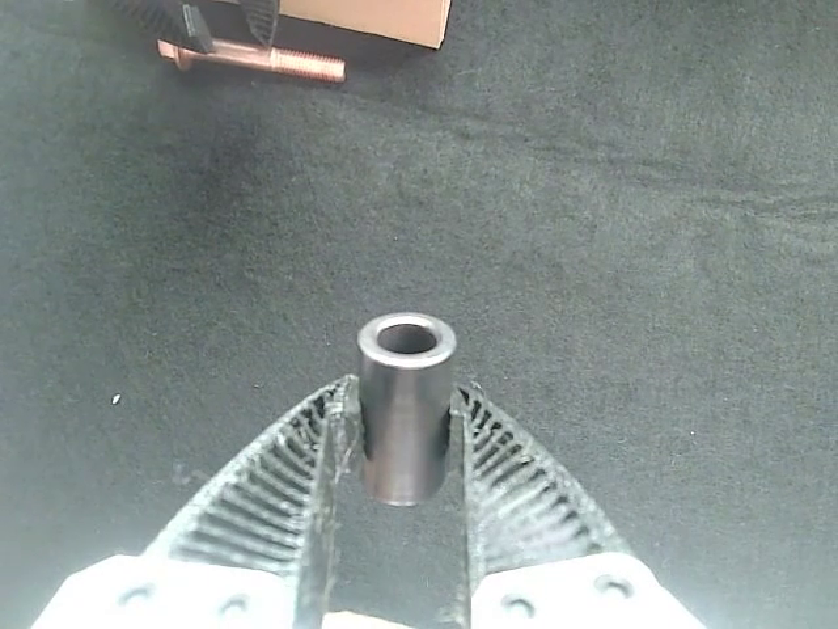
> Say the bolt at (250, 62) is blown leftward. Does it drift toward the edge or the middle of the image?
The edge.
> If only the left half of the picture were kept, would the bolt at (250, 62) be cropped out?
No.
